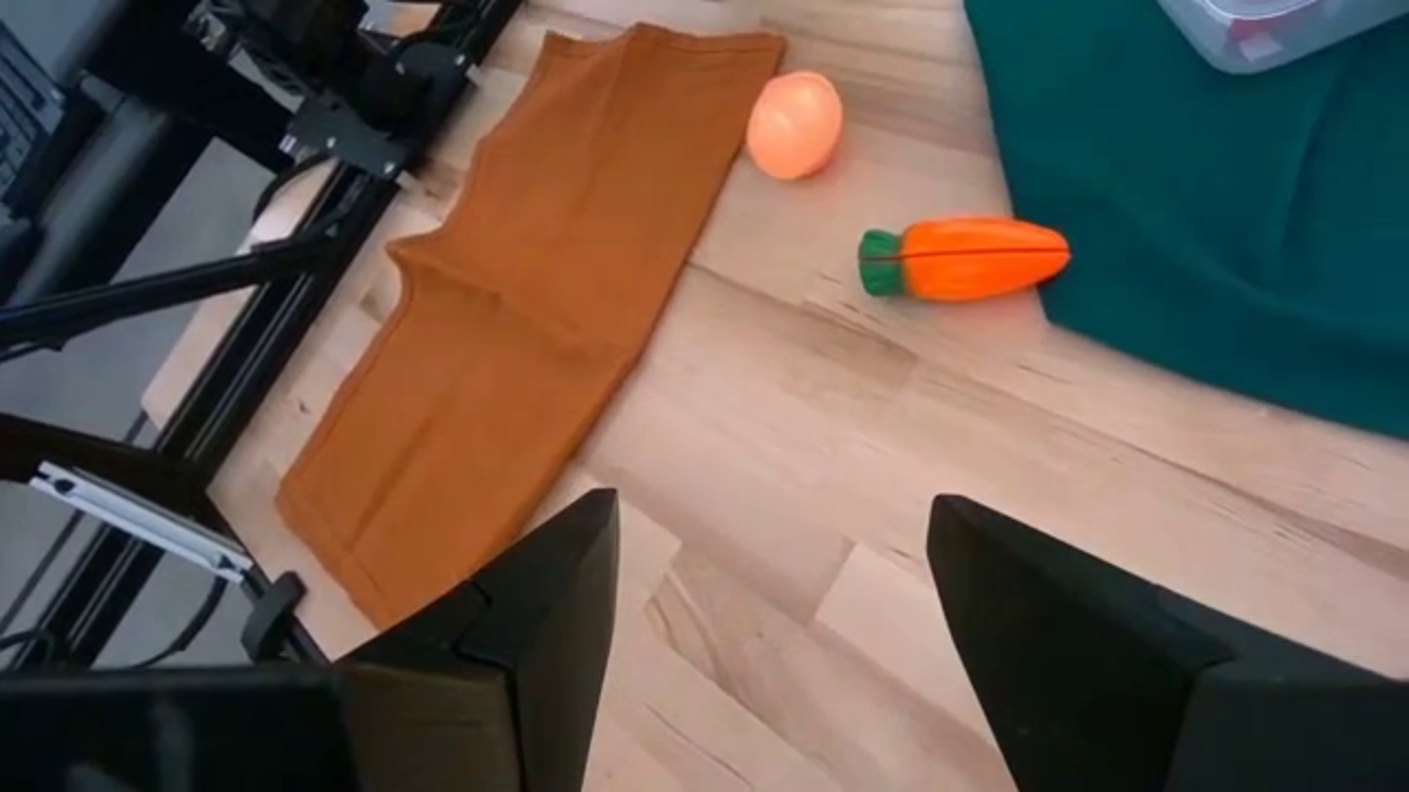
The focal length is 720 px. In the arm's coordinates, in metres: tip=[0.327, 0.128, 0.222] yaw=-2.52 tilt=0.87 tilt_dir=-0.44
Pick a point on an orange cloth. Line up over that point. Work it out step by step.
Orange cloth: pixel (476, 392)
Going straight down, the gripper lands at: (1000, 623)
Error right in the picture ≈ -0.301 m
Error up in the picture ≈ 0.154 m
Picture right, in the arm's axes = (cos(yaw), sin(yaw)) = (cos(-2.52), sin(-2.52)) = (-0.813, -0.582)
Picture up, in the arm's axes = (-sin(yaw), cos(yaw)) = (0.582, -0.813)
Move = error right × picture right + error up × picture up = -0.301 × (-0.813, -0.582) + 0.154 × (0.582, -0.813) = (0.334, 0.050) m
New position = tip + move = (0.327, 0.128) + (0.334, 0.050) = (0.661, 0.178) m
Distance to move = √(0.334² + 0.050²) = 0.338 m
Already lined up (within 0.02 m)? 0.338 ≥ 0.02, so no
